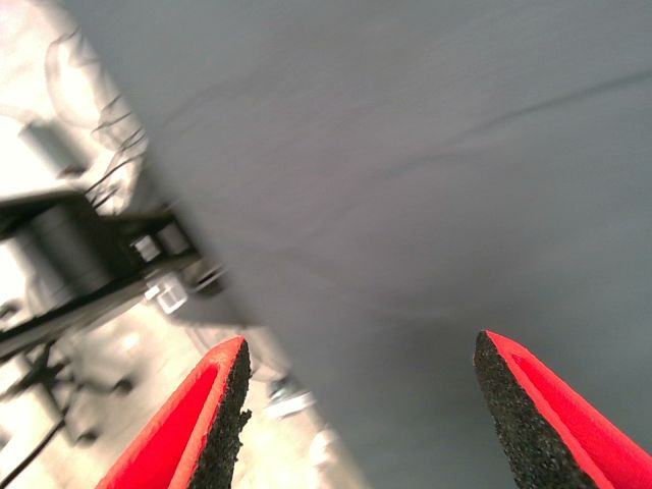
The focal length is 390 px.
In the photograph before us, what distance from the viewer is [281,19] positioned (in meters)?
0.226

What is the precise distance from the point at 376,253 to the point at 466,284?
56mm

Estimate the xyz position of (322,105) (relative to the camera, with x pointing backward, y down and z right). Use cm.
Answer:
(-23.2, -8.7, -0.4)

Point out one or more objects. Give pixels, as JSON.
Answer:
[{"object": "floor", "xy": [120, 349]}]

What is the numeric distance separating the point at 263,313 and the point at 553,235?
0.627ft

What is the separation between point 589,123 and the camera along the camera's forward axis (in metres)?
0.191

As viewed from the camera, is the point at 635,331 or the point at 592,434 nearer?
the point at 592,434

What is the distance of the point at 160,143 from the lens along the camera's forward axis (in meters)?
0.276

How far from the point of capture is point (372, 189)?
235 millimetres

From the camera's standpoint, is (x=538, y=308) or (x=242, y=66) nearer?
(x=538, y=308)

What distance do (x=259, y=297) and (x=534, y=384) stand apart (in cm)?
22.7

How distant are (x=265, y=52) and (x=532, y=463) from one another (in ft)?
0.789

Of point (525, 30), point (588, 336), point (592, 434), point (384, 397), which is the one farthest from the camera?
point (384, 397)

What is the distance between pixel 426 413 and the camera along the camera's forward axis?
261 millimetres

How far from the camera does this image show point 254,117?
24.8cm

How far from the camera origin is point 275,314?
281mm

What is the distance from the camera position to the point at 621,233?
7.82 inches

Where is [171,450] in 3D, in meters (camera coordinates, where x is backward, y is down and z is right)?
(-0.062, 0.032, -0.025)
